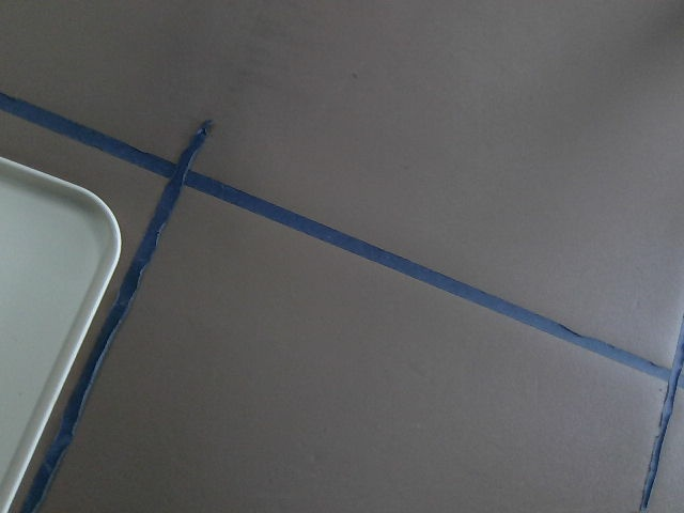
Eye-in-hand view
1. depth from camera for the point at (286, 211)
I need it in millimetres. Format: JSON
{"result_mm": 321}
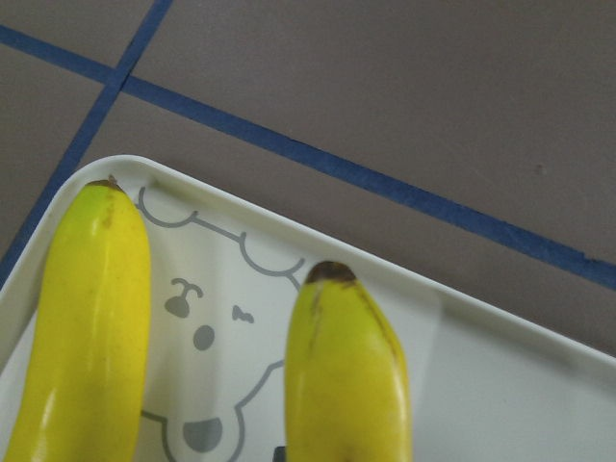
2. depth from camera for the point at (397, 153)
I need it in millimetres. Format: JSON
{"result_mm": 197}
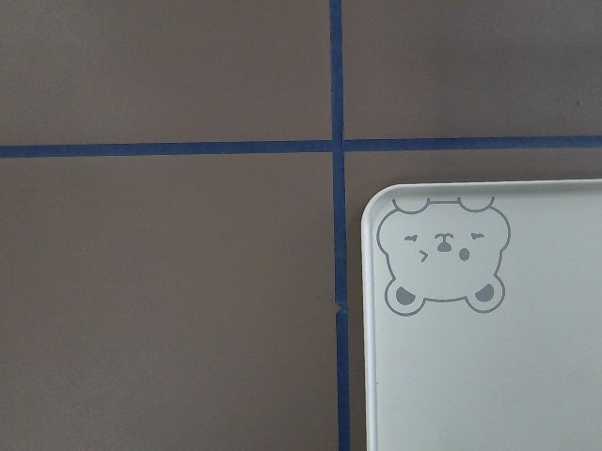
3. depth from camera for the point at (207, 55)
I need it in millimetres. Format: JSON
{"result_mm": 360}
